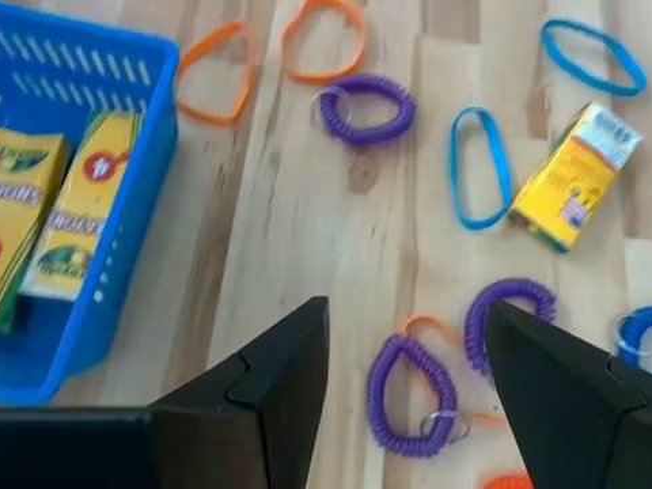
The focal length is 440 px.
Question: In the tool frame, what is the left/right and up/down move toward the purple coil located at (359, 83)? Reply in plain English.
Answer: Adjust 0.6 inches left and 2.3 inches up.

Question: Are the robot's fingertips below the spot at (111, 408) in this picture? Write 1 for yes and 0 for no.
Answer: 0.

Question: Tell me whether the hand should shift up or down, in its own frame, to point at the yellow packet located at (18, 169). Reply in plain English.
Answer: It's up.

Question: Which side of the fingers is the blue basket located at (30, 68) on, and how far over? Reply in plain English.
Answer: Roughly 6.9 inches left.

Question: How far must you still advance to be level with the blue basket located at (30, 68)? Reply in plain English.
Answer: Around 5.2 inches forward.

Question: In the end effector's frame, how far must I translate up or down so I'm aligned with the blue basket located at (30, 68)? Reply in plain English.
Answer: Go 2.6 inches up.

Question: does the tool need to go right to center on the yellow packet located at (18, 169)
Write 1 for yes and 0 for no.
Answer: 0

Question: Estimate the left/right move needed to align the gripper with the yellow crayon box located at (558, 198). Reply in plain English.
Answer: Approximately 3.7 inches right.

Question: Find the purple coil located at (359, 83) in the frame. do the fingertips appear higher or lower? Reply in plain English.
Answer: The fingertips are lower in the frame.

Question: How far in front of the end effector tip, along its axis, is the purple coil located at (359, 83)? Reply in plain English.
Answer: Still 7.0 inches.

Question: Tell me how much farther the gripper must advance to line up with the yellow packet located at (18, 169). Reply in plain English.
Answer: Something like 4.3 inches.

